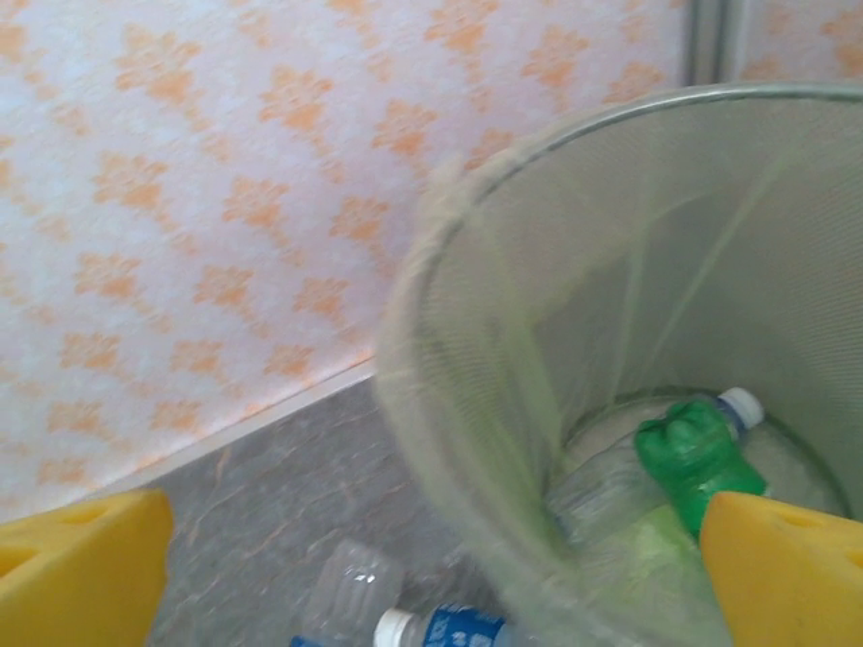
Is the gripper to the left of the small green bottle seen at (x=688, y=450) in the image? yes
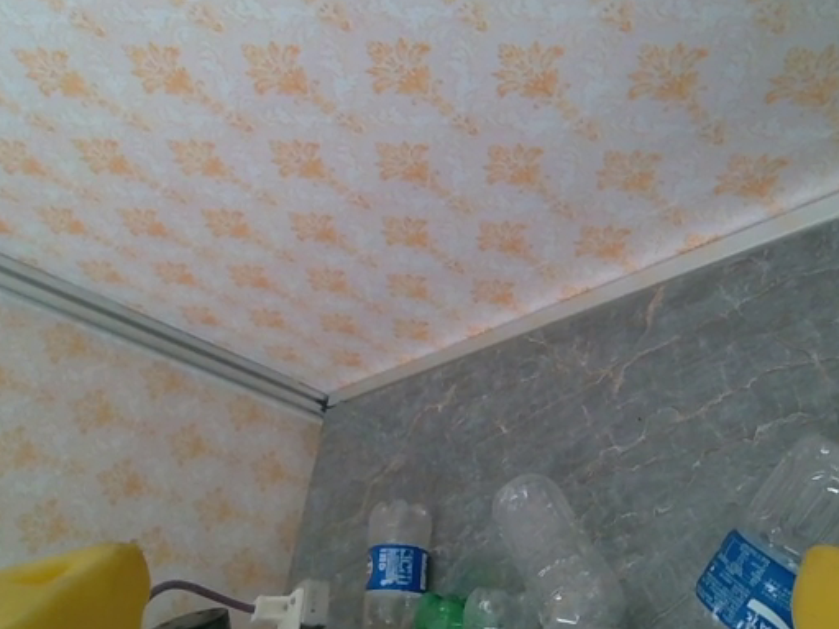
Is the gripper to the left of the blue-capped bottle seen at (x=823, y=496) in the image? yes
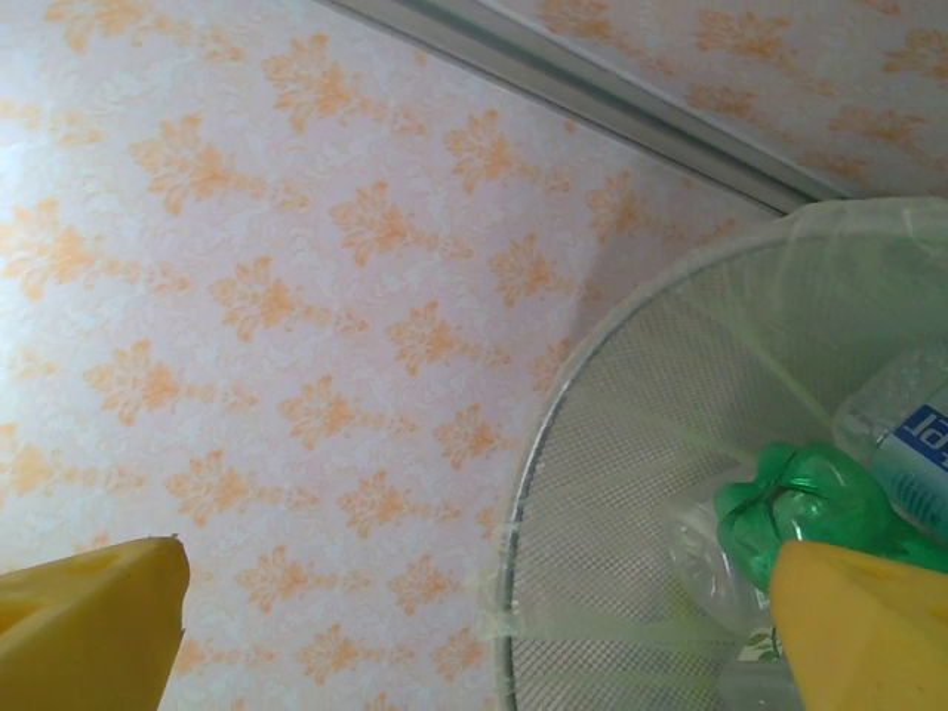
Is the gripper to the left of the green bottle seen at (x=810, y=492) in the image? yes
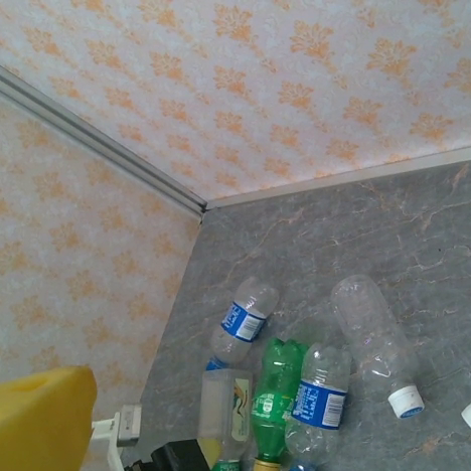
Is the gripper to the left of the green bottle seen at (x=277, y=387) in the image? no
